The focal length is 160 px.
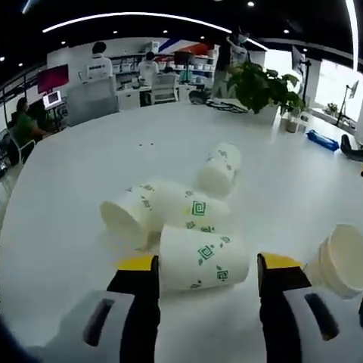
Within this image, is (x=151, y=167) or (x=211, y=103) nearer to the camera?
(x=151, y=167)

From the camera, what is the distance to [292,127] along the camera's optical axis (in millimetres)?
586

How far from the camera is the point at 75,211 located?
0.247 metres

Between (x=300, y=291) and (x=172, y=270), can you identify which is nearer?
(x=300, y=291)

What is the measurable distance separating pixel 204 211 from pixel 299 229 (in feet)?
0.559

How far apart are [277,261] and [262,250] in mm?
117

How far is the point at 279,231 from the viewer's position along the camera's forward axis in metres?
0.202

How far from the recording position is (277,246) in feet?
0.600

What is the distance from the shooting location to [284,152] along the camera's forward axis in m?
0.415

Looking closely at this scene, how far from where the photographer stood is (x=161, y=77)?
7.878ft

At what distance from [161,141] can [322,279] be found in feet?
1.538

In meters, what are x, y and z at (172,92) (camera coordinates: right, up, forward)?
(-0.214, 1.630, 2.632)

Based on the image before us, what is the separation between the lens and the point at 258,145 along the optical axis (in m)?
0.447

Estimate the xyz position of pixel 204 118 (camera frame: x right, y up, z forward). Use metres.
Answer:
(0.097, 0.284, 0.674)

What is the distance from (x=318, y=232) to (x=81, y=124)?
1086mm

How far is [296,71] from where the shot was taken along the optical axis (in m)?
1.222

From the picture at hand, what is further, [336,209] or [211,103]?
[211,103]
